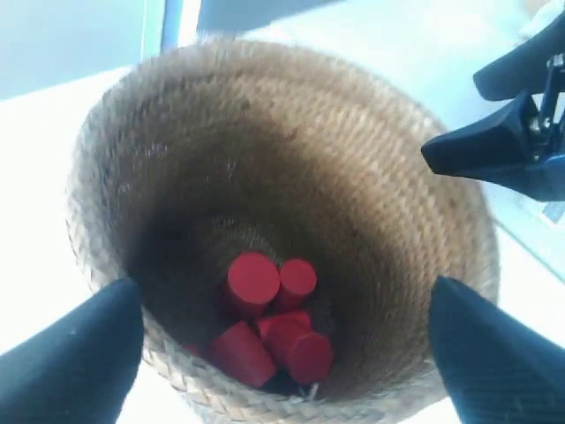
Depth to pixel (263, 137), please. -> 38.6 cm
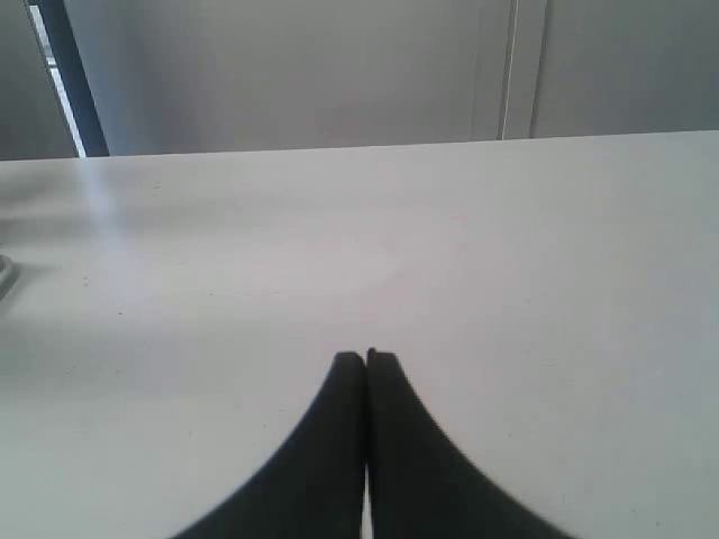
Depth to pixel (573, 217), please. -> 55.8 cm
